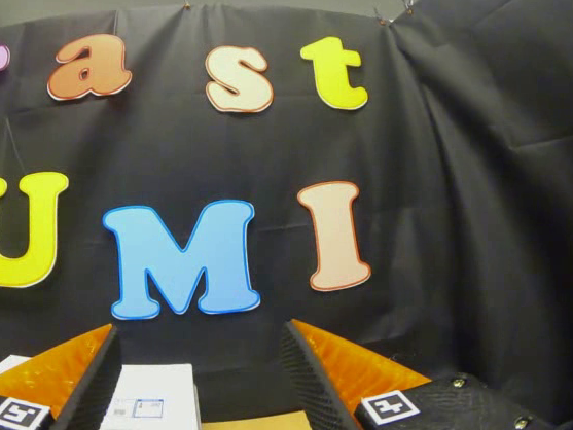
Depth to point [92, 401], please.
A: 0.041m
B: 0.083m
B: 0.083m

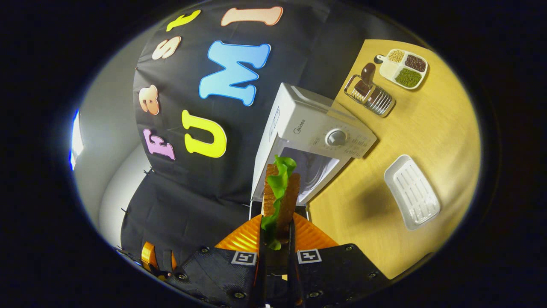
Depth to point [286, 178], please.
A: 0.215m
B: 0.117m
B: 0.117m

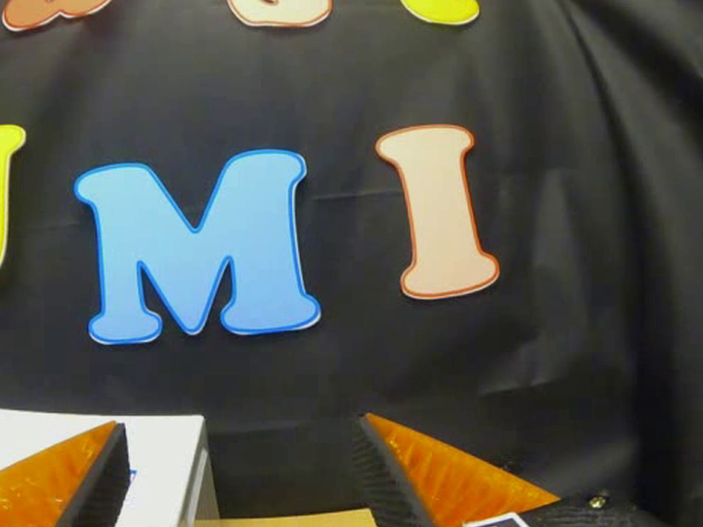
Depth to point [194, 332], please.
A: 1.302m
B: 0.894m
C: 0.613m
C: 0.613m

